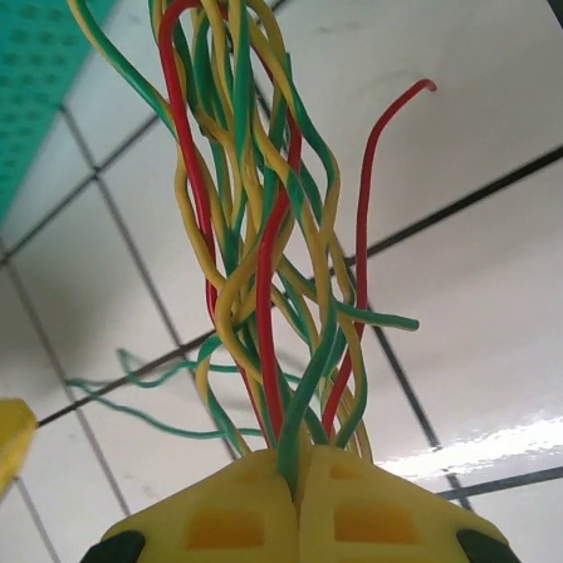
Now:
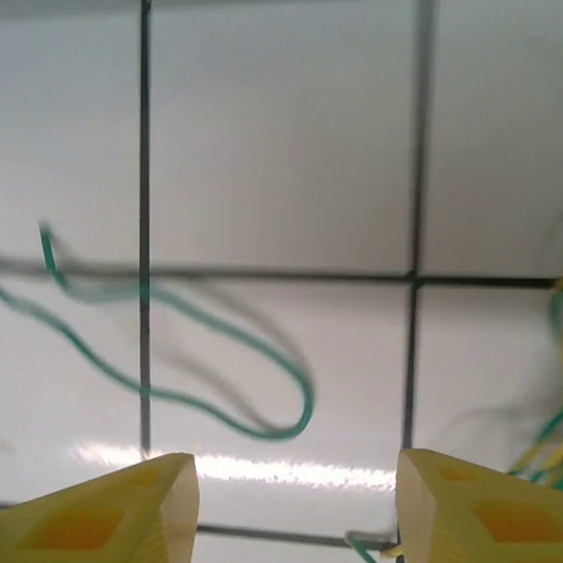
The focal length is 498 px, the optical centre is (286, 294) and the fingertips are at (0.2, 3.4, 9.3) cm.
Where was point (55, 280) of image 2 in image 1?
[133, 382]
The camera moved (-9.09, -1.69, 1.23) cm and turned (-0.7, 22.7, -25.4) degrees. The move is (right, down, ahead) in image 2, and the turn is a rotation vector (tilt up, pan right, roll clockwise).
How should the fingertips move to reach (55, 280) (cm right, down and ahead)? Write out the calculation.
Same point in image 1: (133, 382)
Lens distortion: small
With the camera's turn undone = (133, 382) rotated by (0.7, -22.7, 25.4) degrees = (-152, 254)
Disparity in x = -152 − 55 = -207 px
Pixels from centre = -152 − 286 = -438 px
Depth = (focal length × move right − pixels from centre × move ahead) / disparity = (498 × (-9.09) − (-438) × 1.23) / (-207) = (-4526.82 − (-538.74)) / (-207) = -3988.08 / (-207) = 19.3 cm
Right of the camera = (x − centre x) × depth / focal length = (55 − 286) × 19.3 / 498 = -9.0 cm
Down from the camera = (y − centre y) × depth / focal length = (280 − 294) × 19.3 / 498 = -0.5 cm
From the fingertips = (right, down, depth) − fingertips = (-9.0, -0.5, 19.3) − (0.2, 3.4, 9.3) = (-9.2, -3.9, 10.0) cm
Between the fingers? no
